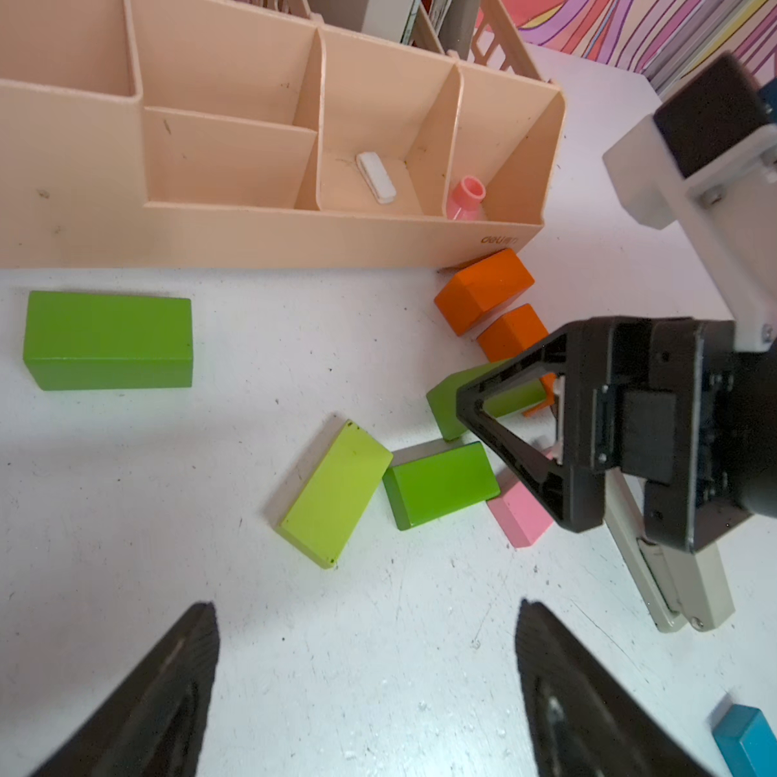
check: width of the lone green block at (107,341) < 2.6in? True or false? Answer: true
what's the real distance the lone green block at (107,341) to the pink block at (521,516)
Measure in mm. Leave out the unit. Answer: 215
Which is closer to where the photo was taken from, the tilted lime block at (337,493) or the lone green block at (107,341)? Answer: lone green block
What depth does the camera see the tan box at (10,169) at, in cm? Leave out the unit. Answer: 15.4
